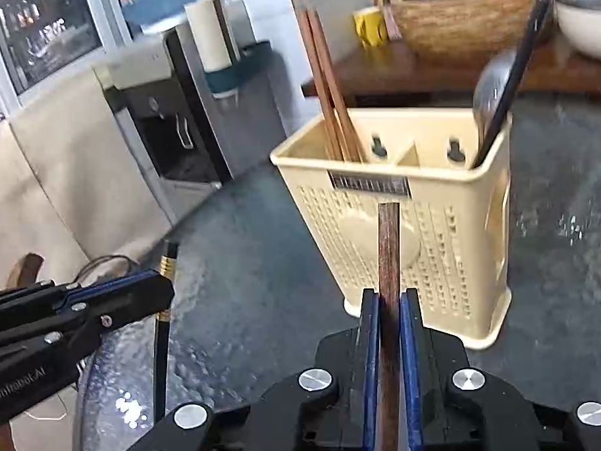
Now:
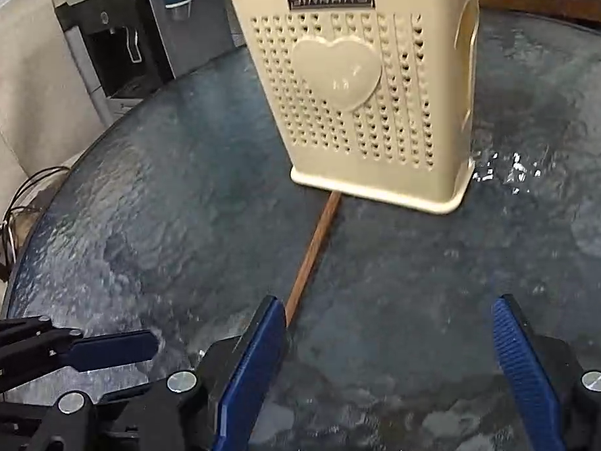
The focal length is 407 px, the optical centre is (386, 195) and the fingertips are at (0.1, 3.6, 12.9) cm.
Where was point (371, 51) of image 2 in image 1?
[410, 230]
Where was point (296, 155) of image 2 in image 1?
[348, 292]
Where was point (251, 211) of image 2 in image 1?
[307, 315]
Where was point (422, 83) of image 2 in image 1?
[457, 257]
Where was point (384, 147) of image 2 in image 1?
[427, 298]
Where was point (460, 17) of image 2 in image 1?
[489, 203]
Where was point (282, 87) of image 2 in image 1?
[331, 244]
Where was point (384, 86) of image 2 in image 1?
[423, 256]
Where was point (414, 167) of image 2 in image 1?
[454, 315]
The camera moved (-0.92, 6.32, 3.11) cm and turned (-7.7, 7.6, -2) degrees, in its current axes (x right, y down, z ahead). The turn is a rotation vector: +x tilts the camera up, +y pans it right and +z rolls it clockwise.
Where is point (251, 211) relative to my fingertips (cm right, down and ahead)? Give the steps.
Match in image 1: (307, 315)
Lens distortion: too large to triangulate
Depth by eye ≈ 29.1 cm
Right of the camera ≈ -10.1 cm
Down from the camera ≈ 1.1 cm
From the fingertips = (right, down, depth) - fingertips = (-10.1, 1.1, 29.1) - (0.1, 3.6, 12.9) = (-10.2, -2.5, 16.2) cm
Between the fingers? no
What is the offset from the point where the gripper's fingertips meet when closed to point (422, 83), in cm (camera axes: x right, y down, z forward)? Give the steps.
Match in image 1: (457, 257)
Lens distortion: small
With the camera's turn undone = (457, 257) rotated by (7.7, -7.6, 2) degrees = (401, 203)
Parallax in y = 203 - 83 = 120 px
Pixels from centre = 203 - 195 = 8 px
Depth = (focal length · move down - pixels from centre · move ahead) / parallax = (407 · 6.32 - 8 · 3.11) / 120 = (2572.24 - 24.88) / 120 = 2547.36 / 120 = 21.2 cm
Right of the camera ≈ 1.9 cm
Down from the camera ≈ -6.0 cm
From the fingertips = (right, down, depth) - fingertips = (1.9, -6.0, 21.2) - (0.1, 3.6, 12.9) = (1.8, -9.6, 8.3) cm
Between the fingers? no
